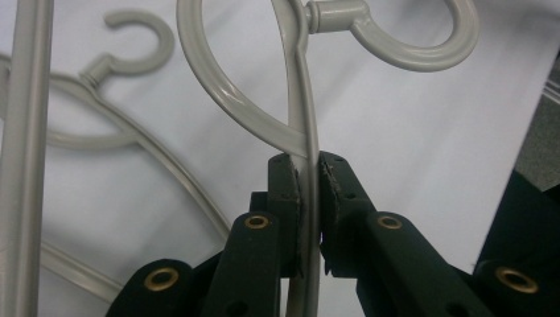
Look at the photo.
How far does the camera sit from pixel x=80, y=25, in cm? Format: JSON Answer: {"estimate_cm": 25.1}
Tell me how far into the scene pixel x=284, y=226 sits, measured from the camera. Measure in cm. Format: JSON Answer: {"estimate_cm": 8.0}
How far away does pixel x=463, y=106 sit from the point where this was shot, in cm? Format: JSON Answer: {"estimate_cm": 25.8}
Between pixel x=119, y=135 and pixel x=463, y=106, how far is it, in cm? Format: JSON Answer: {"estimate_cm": 29.2}
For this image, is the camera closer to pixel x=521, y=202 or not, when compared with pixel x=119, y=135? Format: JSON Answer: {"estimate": false}
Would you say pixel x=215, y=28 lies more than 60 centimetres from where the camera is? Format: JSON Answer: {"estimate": false}
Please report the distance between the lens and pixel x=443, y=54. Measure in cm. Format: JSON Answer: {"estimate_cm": 11.5}
